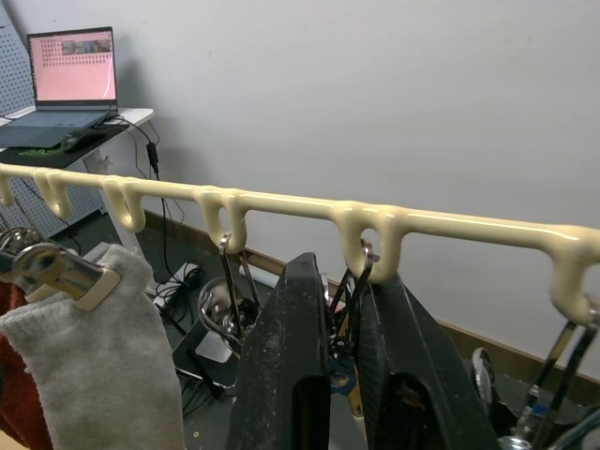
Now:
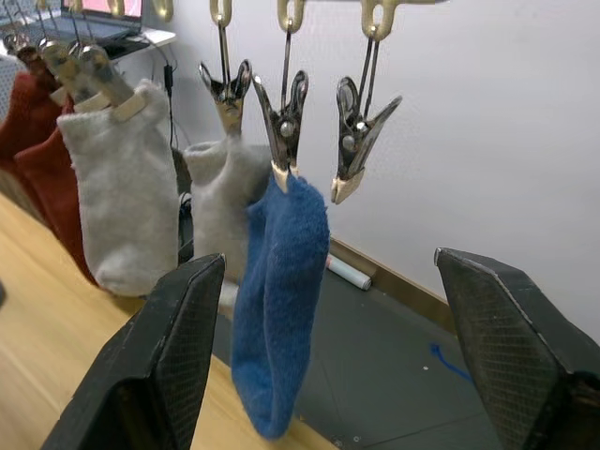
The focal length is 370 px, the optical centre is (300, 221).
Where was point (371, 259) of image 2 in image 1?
hidden
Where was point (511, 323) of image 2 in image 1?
on the gripper
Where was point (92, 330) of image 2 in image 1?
out of view
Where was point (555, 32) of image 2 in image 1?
[550, 51]
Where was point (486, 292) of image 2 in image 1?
on the gripper
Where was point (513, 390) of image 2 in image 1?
on the gripper
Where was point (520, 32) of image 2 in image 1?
[513, 56]
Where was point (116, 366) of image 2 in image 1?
on the gripper
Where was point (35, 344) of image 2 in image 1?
out of view
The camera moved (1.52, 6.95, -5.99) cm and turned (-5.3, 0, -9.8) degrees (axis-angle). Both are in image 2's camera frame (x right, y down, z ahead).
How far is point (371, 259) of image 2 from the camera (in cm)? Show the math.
Same point in image 1: hidden, so can't triangulate
Estimated depth: about 118.9 cm
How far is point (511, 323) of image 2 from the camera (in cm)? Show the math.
Same point in image 1: it moves with the camera, so can't triangulate
Estimated depth: about 7.0 cm
